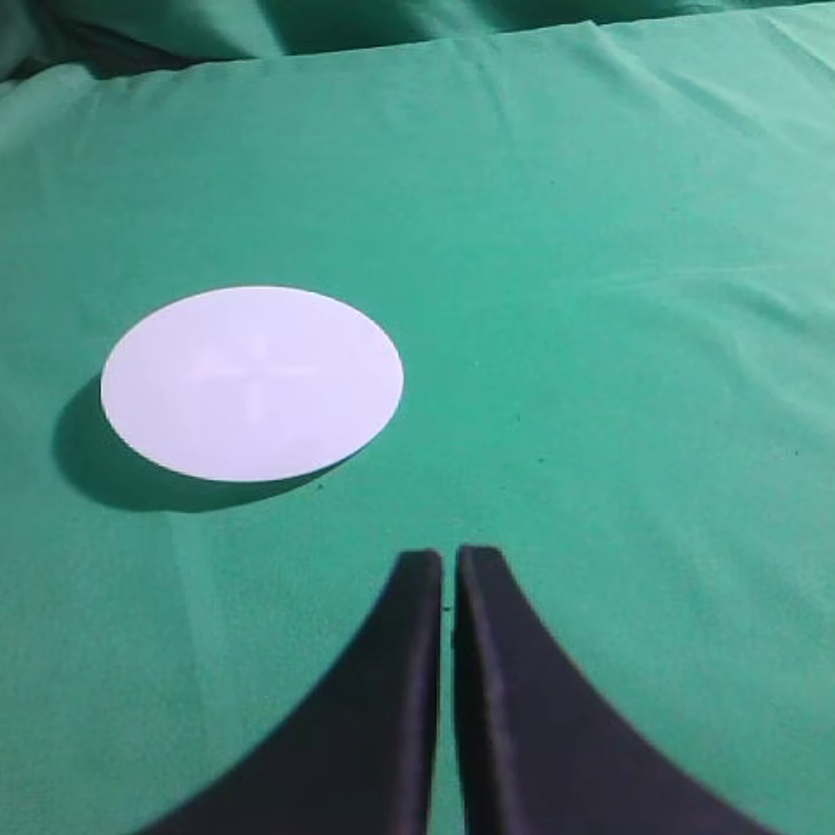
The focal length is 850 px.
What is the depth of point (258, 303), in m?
0.384
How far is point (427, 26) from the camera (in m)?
0.690
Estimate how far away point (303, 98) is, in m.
0.600
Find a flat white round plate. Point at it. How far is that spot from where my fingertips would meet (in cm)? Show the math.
Where the fingertips would meet: pixel (452, 614), depth ≈ 12.0 cm
Flat white round plate: pixel (254, 385), depth ≈ 34.5 cm
Ahead = object depth - fingertip depth = 34.5 - 12.0 = 22.5 cm
Right of the fingertips ≈ -7.6 cm
Down from the fingertips ≈ -3.3 cm
Distance = sqrt(ahead^2 + right^2 + down^2) = sqrt(22.5^2 + (-7.6)^2 + (-3.3)^2) = 24.0 cm
